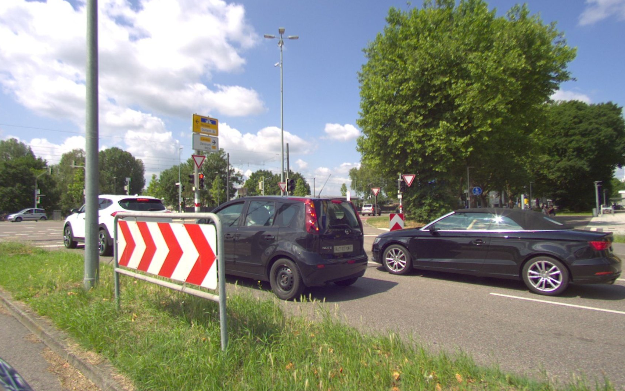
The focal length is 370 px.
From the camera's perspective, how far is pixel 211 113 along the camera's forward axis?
2008 centimetres

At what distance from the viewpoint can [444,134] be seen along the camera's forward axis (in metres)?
25.1

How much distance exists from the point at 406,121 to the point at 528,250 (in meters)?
20.7

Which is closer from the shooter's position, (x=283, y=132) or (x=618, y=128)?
(x=283, y=132)

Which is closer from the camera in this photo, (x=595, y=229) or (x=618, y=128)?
(x=595, y=229)

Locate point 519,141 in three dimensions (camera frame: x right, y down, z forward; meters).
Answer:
(18.49, -4.67, 33.47)

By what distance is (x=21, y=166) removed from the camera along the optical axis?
69.1 metres

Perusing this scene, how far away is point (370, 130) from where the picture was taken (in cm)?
2802

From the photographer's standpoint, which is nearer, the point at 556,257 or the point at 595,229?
the point at 595,229

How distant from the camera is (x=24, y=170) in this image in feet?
229

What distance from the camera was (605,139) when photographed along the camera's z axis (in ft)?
178

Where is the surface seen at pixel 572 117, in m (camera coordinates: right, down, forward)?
(39.73, -11.59, 57.62)

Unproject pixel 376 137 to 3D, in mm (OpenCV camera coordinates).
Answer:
(4638, -4122, 26911)

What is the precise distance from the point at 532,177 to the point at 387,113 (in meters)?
44.7

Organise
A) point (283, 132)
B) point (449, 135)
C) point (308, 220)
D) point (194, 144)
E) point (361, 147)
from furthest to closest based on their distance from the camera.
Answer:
1. point (361, 147)
2. point (283, 132)
3. point (449, 135)
4. point (194, 144)
5. point (308, 220)

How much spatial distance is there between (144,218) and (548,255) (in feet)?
30.1

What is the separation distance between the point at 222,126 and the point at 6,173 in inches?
2733

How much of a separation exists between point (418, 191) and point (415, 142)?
11.7ft

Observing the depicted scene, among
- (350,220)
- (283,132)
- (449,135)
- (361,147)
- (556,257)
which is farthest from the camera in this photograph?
(361,147)

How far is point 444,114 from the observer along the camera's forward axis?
25.9 m

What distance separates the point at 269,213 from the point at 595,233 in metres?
4.95

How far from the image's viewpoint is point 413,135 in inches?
1018

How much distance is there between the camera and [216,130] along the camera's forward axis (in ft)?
66.5
